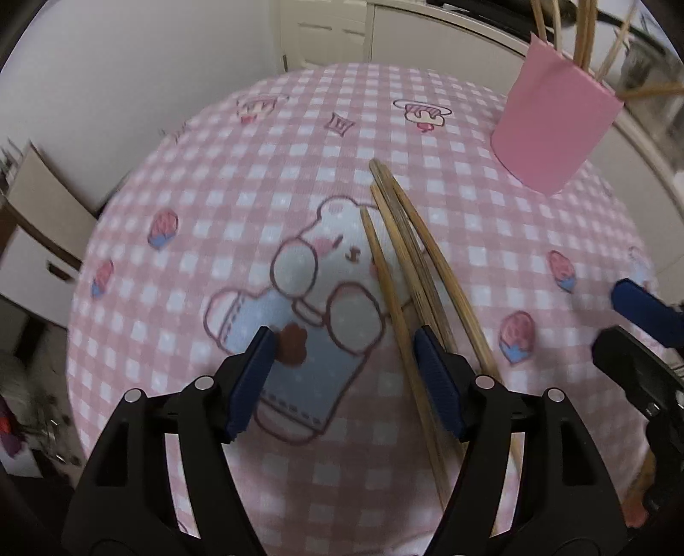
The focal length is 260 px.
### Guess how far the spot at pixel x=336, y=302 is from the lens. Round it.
about 13 centimeters

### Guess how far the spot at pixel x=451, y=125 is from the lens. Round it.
about 19 centimeters

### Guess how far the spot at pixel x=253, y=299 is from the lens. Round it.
about 13 centimeters

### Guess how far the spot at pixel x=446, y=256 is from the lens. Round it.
about 14 centimeters

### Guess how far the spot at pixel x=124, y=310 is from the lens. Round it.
about 12 centimeters

